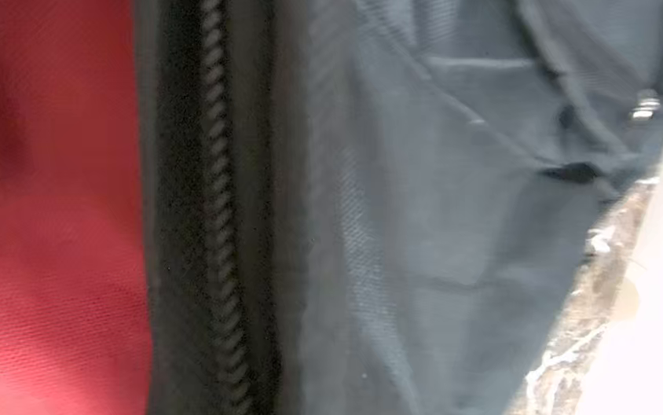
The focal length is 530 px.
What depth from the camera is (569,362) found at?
2.128 ft

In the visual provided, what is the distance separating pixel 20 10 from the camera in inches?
3.85

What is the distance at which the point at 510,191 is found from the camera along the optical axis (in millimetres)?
212

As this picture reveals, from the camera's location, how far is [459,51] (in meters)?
0.151

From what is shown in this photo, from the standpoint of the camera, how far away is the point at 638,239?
29.01 inches

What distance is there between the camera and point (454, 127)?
168mm

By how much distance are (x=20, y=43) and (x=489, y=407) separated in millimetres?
218

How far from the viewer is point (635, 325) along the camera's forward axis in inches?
28.69

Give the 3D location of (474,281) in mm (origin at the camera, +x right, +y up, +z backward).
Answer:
(53, -26, -211)

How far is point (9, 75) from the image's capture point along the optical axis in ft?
0.332

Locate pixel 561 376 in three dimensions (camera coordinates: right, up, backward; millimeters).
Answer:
(256, -178, -639)

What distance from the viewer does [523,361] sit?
23.9cm

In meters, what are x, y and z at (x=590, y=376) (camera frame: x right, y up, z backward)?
(0.340, -0.211, -0.757)
